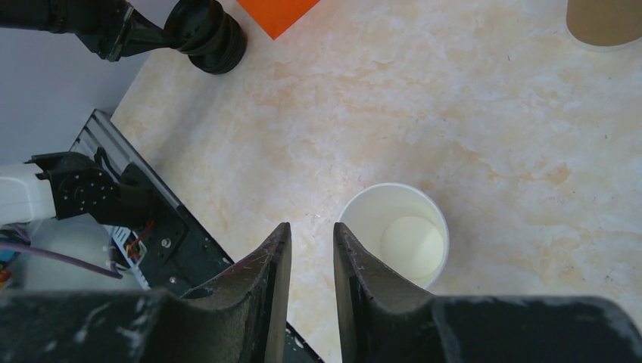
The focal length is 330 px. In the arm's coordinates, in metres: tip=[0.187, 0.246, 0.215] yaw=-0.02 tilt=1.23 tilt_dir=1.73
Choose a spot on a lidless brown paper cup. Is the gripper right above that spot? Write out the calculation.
Lidless brown paper cup: at (606, 19)
Spot straight below the gripper: (409, 263)
Gap right in the picture ≈ 0.179 m
Gap up in the picture ≈ 0.173 m
Picture right, in the arm's axes = (cos(yaw), sin(yaw)) = (cos(-0.02), sin(-0.02)) = (1.000, -0.020)
Picture up, in the arm's axes = (-sin(yaw), cos(yaw)) = (0.020, 1.000)
Move = gap right × picture right + gap up × picture up = 0.179 × (1.000, -0.020) + 0.173 × (0.020, 1.000) = (0.182, 0.169) m
New position = tip + move = (0.187, 0.246) + (0.182, 0.169) = (0.369, 0.415) m
Distance to move = √(0.182² + 0.169²) = 0.248 m
Lined up (within 0.02 m)? 0.248 ≥ 0.02, so no
